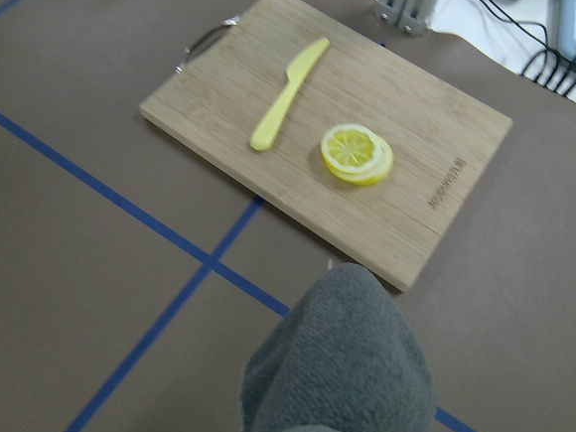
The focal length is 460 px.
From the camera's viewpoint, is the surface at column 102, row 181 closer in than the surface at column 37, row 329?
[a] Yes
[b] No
[b] No
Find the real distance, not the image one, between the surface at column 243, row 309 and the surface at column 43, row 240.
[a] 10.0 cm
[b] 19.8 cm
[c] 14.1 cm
[b] 19.8 cm
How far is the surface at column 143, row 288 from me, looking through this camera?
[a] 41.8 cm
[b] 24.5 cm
[a] 41.8 cm
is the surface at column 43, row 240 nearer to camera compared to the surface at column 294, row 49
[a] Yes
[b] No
[a] Yes
